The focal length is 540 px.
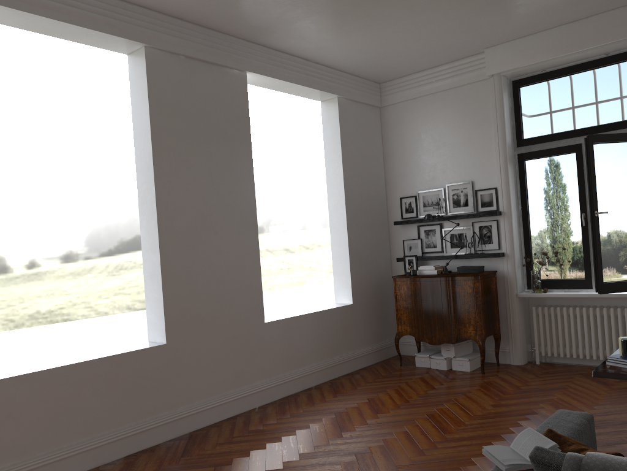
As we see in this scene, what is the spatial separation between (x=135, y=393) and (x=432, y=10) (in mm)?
4699

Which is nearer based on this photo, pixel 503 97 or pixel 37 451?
pixel 37 451

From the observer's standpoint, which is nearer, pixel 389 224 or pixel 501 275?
pixel 501 275

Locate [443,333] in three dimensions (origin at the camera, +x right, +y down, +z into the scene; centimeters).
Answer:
(161, 108, 676)

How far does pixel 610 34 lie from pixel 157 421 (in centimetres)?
613

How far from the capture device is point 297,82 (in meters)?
6.59

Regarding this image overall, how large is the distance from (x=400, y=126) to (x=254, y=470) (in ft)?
17.4

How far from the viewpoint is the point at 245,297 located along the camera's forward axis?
19.1 ft

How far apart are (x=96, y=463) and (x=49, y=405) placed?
66cm

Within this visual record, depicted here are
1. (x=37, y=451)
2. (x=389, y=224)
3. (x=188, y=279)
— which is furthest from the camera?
(x=389, y=224)

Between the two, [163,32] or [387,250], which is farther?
[387,250]

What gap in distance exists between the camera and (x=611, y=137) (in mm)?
5973

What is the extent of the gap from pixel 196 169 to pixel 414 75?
3727 mm

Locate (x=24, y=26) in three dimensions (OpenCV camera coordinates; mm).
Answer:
(-2370, -1814, 4456)

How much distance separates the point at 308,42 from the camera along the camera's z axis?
20.2ft

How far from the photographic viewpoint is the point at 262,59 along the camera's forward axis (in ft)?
20.2

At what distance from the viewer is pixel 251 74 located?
20.0ft

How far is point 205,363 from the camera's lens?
5.38m

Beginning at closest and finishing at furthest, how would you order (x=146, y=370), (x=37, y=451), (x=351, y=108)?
(x=37, y=451) < (x=146, y=370) < (x=351, y=108)

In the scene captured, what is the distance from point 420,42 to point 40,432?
5586 mm

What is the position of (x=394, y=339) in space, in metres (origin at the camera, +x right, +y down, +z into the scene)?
(1.18, 1.35, 7.97)

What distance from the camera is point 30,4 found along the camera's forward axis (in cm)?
424

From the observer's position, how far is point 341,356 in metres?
7.01
